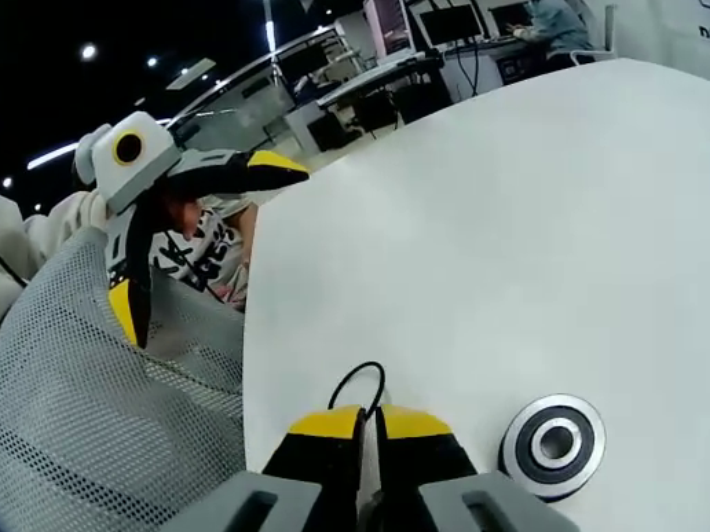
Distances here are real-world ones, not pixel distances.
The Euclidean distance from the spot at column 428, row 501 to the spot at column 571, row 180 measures 25.3 cm.
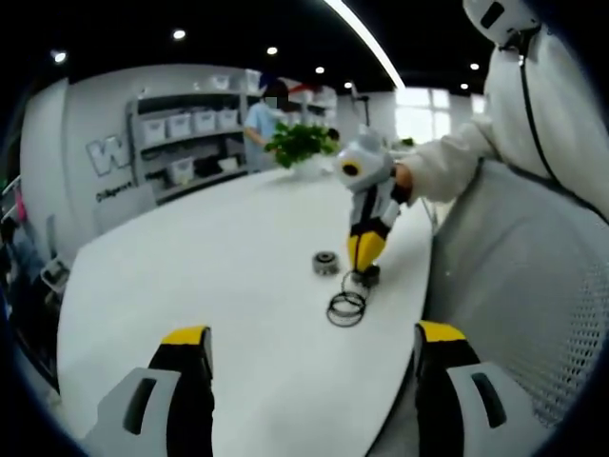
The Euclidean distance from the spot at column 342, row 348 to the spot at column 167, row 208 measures 97.2 cm.
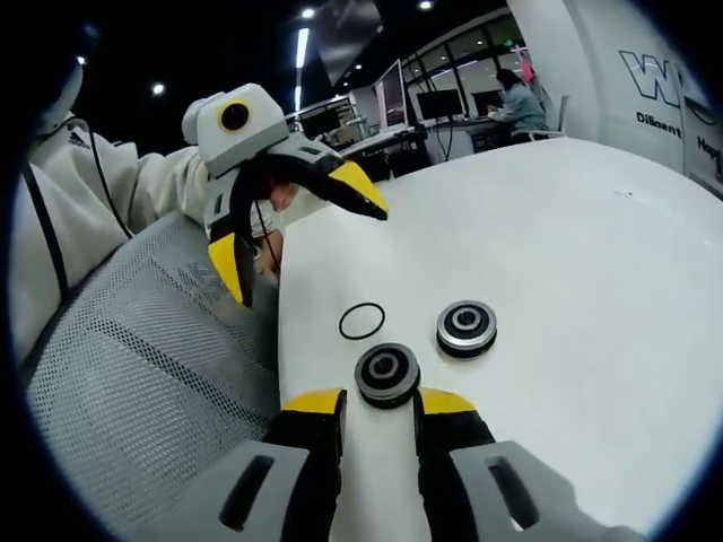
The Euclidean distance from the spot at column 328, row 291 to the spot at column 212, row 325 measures 13.3 cm.
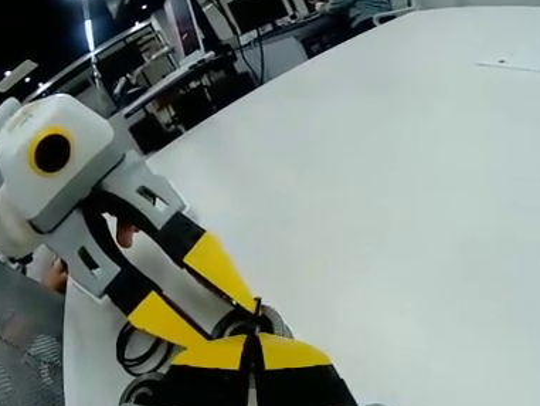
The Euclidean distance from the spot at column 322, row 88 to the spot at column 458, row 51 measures 24.3 cm.
